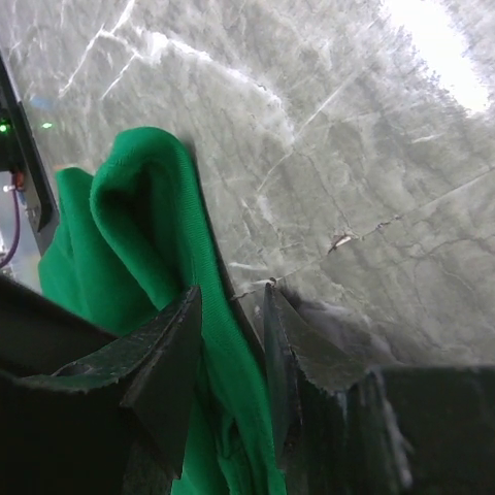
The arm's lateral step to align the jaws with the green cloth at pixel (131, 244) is 47 mm to the left.
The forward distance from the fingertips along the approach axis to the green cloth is 36 mm.
